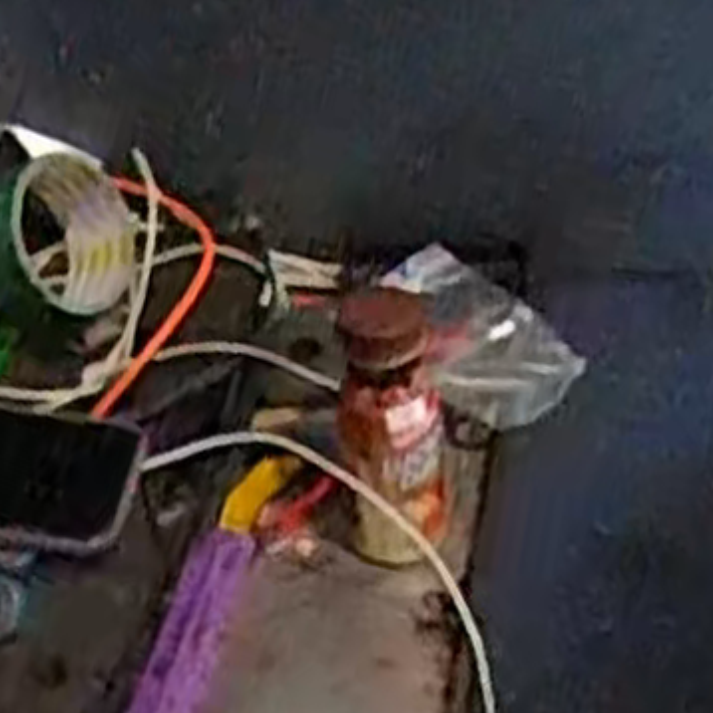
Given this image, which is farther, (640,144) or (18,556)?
(640,144)

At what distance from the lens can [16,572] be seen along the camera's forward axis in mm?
689

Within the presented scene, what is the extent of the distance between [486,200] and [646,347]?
13.8cm

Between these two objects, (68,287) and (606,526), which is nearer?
(68,287)

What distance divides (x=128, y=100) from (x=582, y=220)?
28.8 cm

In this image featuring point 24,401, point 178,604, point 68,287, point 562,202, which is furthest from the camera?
point 562,202

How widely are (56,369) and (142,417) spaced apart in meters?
0.06

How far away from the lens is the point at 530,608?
1.04 meters

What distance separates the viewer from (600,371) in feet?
2.90

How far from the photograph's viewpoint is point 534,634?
3.499 ft

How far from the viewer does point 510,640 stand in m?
1.07

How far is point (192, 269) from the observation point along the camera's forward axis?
2.768ft

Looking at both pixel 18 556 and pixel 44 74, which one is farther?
pixel 44 74

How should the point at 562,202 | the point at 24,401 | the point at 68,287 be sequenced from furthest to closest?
the point at 562,202
the point at 68,287
the point at 24,401

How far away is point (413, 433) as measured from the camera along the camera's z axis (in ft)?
2.44

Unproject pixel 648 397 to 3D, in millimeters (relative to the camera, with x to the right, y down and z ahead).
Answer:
(163, 22, 901)

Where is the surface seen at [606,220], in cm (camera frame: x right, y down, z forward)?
(15.0, -8.3, 94.7)

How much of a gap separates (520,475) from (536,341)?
10.4 cm

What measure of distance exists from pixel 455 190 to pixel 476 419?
152mm

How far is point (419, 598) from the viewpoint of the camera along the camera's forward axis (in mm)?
765

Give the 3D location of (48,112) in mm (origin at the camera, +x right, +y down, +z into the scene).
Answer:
(-184, -146, 911)

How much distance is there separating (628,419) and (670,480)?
0.07 metres

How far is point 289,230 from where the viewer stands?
97.8 cm
